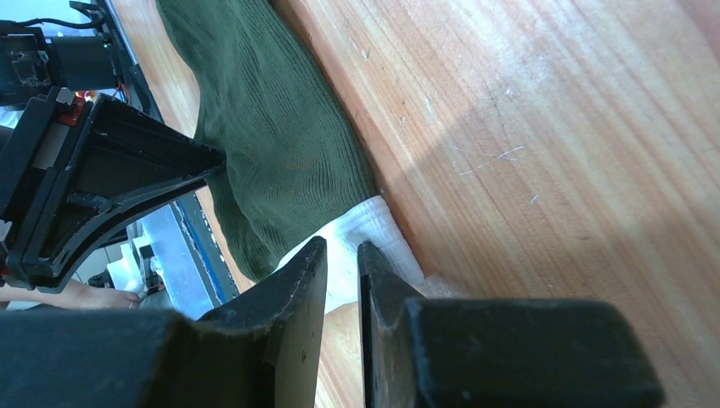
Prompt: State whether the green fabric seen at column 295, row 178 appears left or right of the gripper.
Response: left

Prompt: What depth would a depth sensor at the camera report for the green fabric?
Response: approximately 175mm

